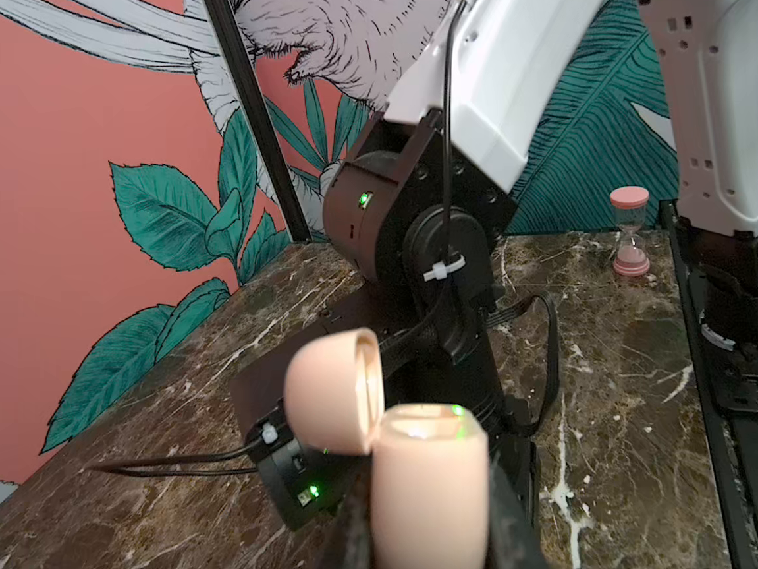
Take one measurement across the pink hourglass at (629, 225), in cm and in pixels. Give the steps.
Actual size ~ 11.0 cm
Opposite edges: (629, 186), (630, 275)
Size in the image = sqrt((630 - 629)**2 + (275 - 186)**2) = 89 px
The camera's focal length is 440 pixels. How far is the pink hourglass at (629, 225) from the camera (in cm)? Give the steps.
Depth = focal length * actual size / size in the image = 440 * 11.0 / 89 = 54.4 cm
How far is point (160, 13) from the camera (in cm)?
74.3
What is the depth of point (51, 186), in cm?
59.6
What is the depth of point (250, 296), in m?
0.779
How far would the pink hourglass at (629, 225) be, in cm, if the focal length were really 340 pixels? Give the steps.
Depth = focal length * actual size / size in the image = 340 * 11.0 / 89 = 42.0 cm
